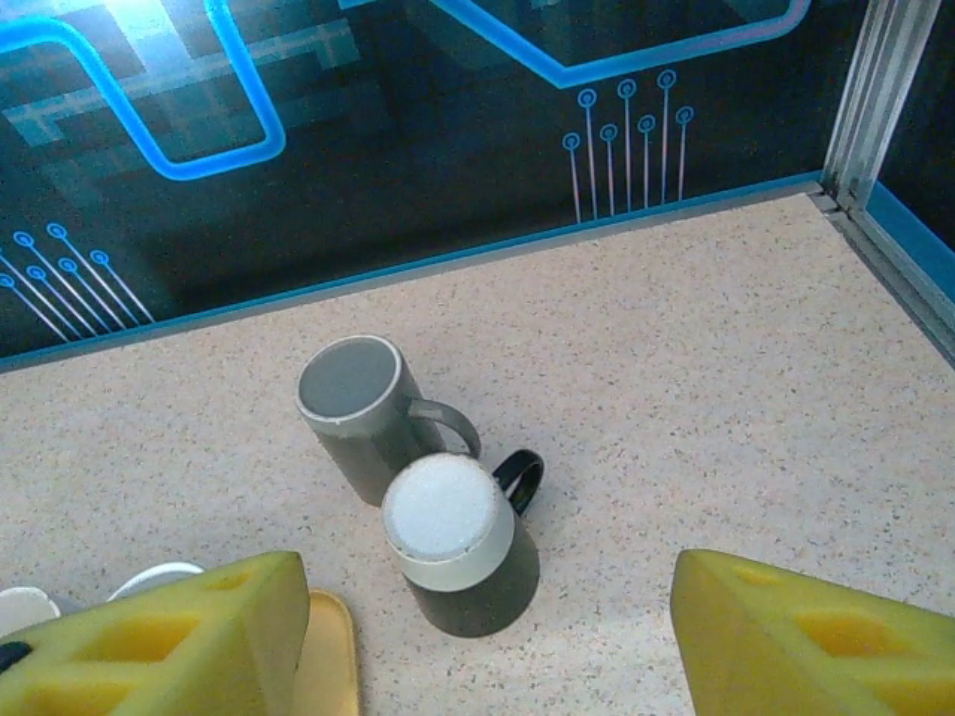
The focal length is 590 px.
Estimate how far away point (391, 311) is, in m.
0.590
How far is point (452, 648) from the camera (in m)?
0.372
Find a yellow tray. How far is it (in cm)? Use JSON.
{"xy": [326, 682], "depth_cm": 37.0}
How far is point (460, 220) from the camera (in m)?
0.623
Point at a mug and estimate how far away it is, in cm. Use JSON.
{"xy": [369, 416], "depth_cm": 36.5}
